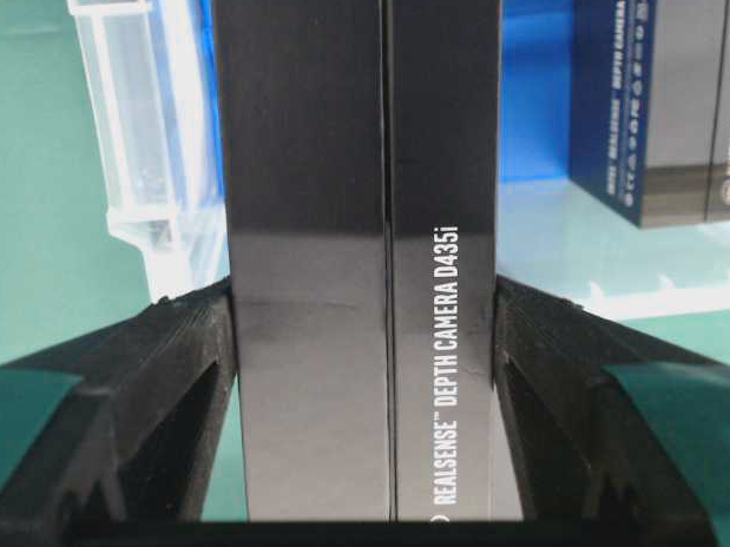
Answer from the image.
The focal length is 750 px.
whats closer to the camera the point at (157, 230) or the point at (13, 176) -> The point at (157, 230).
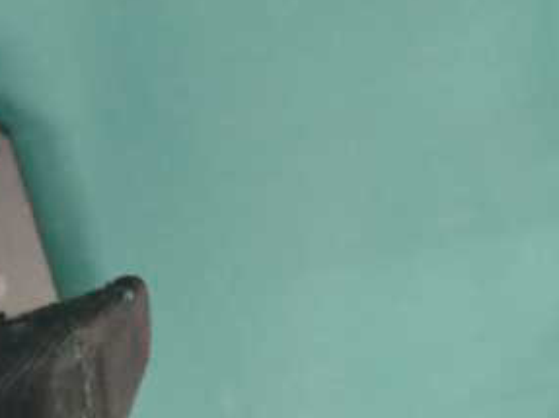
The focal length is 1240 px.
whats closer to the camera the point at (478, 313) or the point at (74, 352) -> The point at (74, 352).
